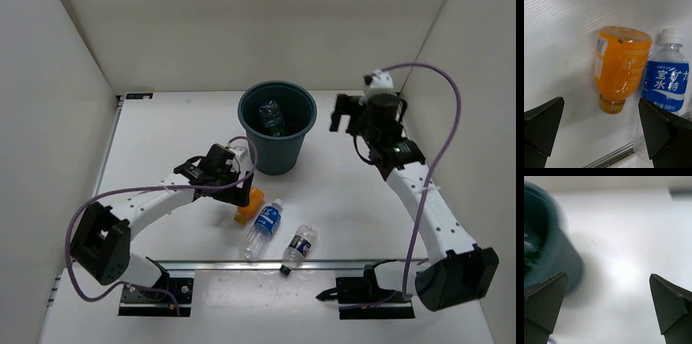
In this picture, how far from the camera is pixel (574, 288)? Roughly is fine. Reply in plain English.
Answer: I'd estimate 0.43 m.
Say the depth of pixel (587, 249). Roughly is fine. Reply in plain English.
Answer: Its depth is about 0.48 m.
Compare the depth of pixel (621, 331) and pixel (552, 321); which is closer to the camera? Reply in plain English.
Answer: Pixel (552, 321), I think.
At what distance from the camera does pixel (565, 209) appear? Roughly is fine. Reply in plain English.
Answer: Its depth is about 0.55 m.
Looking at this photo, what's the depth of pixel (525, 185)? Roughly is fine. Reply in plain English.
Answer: Around 0.26 m.
